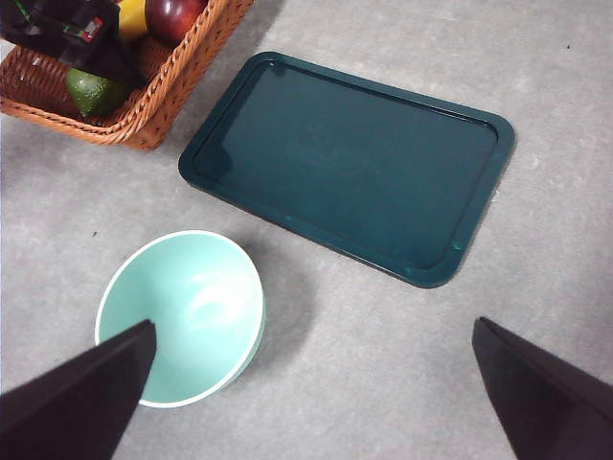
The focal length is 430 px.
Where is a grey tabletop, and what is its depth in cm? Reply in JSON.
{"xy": [383, 364], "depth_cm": 30.7}
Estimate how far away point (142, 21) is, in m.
0.439
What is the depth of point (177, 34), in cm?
41.9
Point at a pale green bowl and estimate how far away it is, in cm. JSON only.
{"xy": [183, 317], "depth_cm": 34.4}
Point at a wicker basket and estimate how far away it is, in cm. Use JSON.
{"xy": [154, 106], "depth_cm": 37.4}
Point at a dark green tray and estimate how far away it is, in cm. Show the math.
Position in the image: (354, 163)
Endpoints: (220, 98), (485, 213)
Size in the image = sqrt((485 - 220)**2 + (213 - 98)**2) = 289 px
Physical size ~ 26.9 cm
Distance = focal length * physical size / size in the image = 430 * 26.9 / 289 = 40.0 cm
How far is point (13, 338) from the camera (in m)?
0.371
